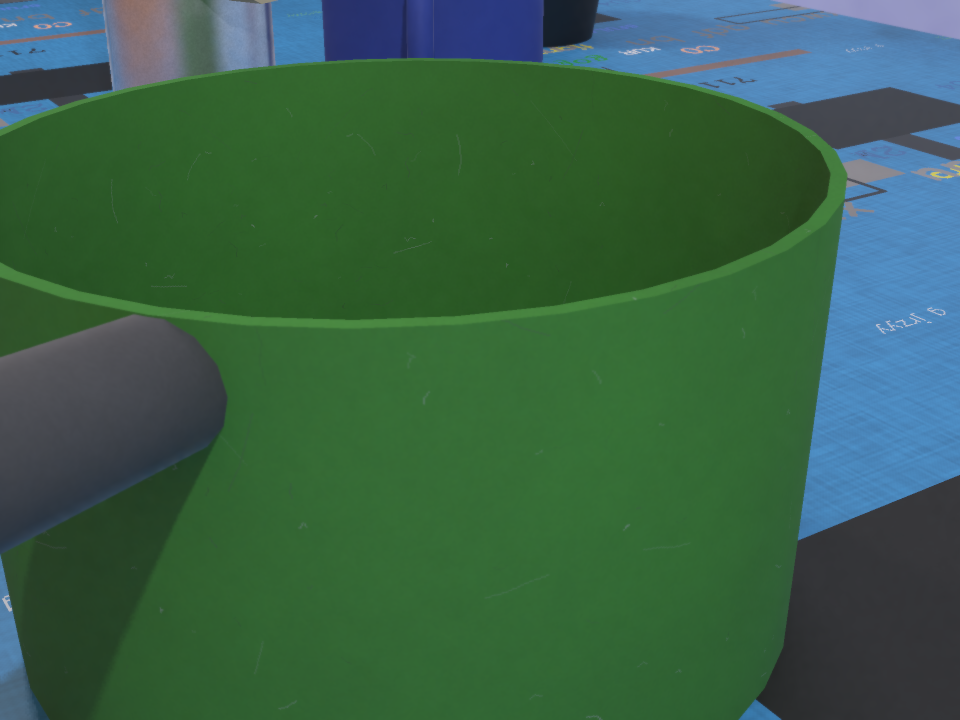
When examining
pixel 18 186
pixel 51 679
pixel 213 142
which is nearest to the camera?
pixel 51 679

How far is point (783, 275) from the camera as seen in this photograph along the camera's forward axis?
8.42 inches

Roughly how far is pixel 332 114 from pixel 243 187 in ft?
0.094

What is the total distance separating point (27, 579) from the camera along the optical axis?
9.42 inches

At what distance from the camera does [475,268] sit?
0.357m

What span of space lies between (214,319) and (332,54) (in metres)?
0.384

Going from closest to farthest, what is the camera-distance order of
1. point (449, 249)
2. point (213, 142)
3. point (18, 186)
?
point (18, 186), point (213, 142), point (449, 249)

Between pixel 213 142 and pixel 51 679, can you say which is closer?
pixel 51 679

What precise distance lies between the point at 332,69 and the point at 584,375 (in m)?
0.166

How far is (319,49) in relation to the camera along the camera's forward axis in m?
0.803

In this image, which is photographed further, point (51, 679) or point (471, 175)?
point (471, 175)

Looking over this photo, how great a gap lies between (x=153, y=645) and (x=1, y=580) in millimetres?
96

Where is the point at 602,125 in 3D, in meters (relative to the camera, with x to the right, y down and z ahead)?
(0.030, -0.057, 0.329)

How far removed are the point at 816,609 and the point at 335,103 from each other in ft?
0.545

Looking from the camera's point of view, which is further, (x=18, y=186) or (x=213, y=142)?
(x=213, y=142)

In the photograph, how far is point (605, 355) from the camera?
19.6 cm

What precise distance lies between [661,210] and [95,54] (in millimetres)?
560

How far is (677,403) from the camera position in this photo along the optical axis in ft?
0.678

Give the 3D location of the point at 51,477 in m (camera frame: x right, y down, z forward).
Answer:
(-0.049, 0.014, 0.157)

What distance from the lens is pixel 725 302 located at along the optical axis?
0.671 ft

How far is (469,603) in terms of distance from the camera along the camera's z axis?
20.7 centimetres

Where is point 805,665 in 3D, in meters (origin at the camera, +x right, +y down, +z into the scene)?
(0.065, 0.061, 0.270)

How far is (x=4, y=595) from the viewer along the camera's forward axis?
295mm
